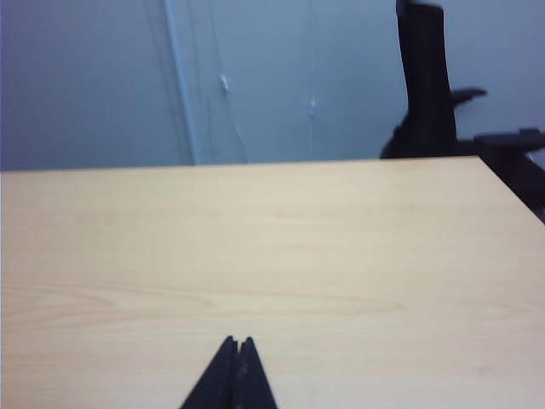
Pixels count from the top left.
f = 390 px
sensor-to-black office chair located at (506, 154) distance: 1.206m
